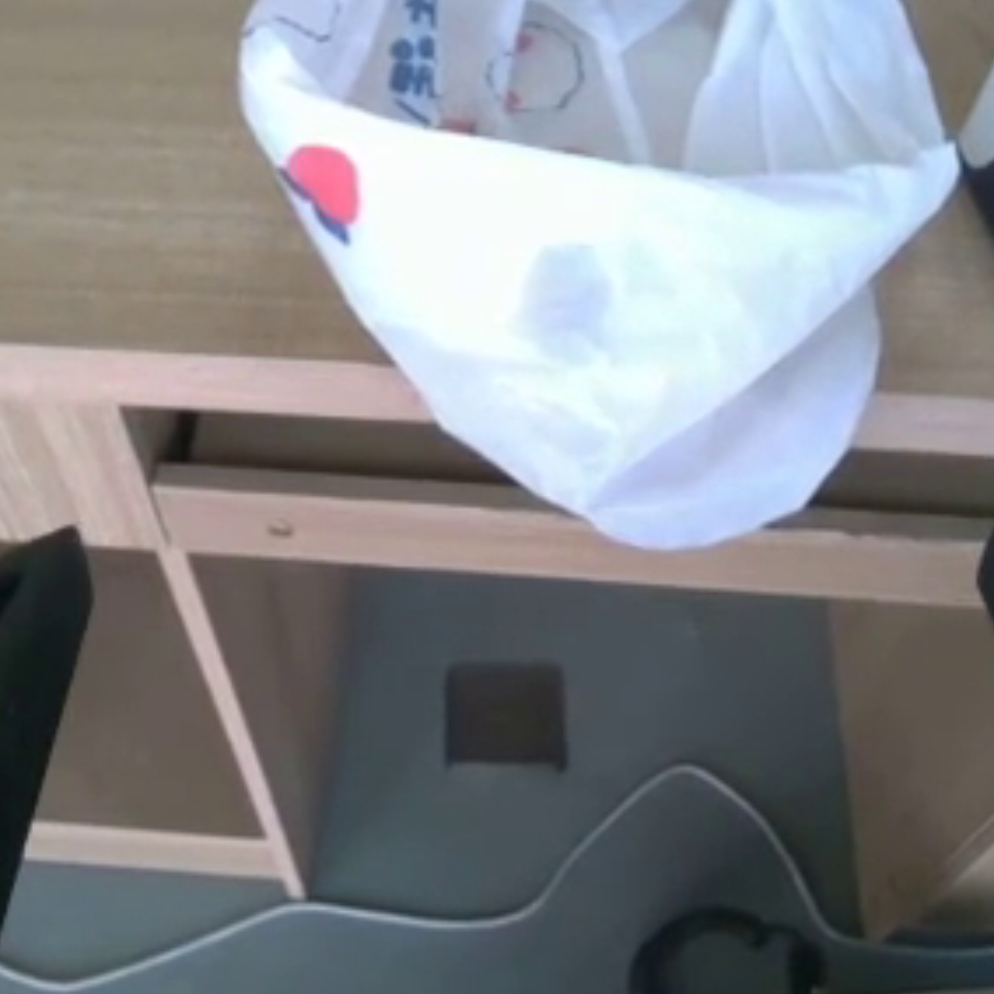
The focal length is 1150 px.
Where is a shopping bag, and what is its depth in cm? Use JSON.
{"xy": [575, 162], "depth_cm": 31.9}
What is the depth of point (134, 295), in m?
0.440
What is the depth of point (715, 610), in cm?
117.6
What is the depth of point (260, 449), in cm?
52.8
